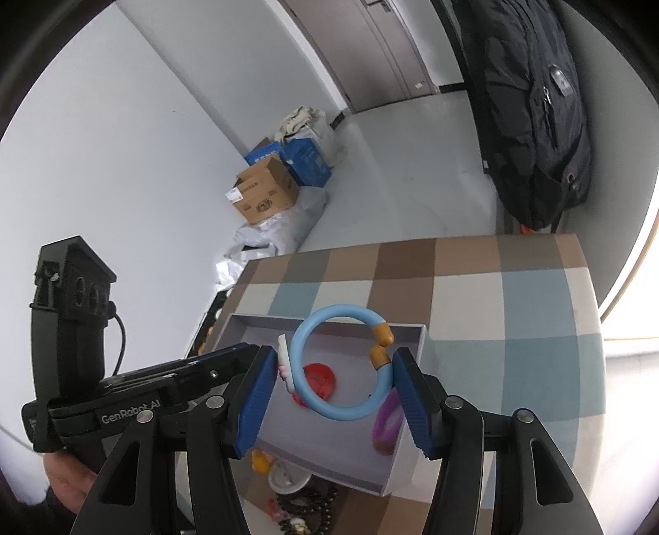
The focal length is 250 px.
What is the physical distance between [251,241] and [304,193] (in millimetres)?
339

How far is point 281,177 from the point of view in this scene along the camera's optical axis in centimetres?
103.7

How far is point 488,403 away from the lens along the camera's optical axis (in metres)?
0.139

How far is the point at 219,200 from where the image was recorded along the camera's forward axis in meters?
1.081

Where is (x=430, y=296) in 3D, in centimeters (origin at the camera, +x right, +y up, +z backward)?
(8.3, -0.9, -21.3)

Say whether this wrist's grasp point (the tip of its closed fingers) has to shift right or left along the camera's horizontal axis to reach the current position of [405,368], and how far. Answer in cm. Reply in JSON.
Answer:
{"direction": "right", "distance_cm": 2.7}

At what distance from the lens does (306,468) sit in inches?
4.46

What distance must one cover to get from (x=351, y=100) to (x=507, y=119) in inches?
91.42

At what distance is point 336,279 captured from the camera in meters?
0.282

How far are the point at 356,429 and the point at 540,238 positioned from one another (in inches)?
9.30

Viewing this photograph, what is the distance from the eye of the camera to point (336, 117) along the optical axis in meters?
1.977

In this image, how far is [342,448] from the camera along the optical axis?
0.167 metres

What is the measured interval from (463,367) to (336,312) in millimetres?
113

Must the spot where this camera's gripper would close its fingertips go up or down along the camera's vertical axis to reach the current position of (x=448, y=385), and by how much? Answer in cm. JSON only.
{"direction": "down", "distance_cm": 3.6}

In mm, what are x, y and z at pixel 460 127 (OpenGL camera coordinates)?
(718, 917, -1130)

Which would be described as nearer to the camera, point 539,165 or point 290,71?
point 539,165

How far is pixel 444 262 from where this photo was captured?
225mm

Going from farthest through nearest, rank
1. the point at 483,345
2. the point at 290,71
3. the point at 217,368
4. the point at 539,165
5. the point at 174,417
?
the point at 290,71
the point at 539,165
the point at 483,345
the point at 217,368
the point at 174,417

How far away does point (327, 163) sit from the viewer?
4.529 ft

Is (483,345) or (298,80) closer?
(483,345)

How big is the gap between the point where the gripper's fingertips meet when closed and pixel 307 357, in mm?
113

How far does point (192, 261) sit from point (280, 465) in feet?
3.403

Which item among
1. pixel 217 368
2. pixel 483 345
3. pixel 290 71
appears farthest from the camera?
pixel 290 71

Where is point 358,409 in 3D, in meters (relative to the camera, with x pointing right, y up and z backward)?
(0.010, -0.055, -0.104)

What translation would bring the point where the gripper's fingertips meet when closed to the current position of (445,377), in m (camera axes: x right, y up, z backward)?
(0.080, -0.031, -0.038)

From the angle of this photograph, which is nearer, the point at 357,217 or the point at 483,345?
the point at 483,345

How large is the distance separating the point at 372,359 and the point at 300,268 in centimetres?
21.8
